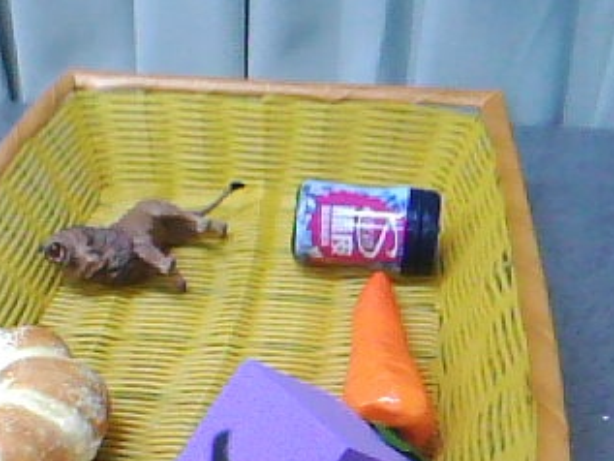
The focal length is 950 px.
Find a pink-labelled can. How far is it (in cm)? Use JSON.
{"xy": [349, 225], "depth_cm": 51.9}
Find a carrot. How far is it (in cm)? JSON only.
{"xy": [382, 390], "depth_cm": 40.6}
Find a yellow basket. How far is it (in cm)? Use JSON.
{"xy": [103, 142], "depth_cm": 62.6}
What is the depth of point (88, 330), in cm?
51.3
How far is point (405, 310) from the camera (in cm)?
52.0
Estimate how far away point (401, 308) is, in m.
0.522
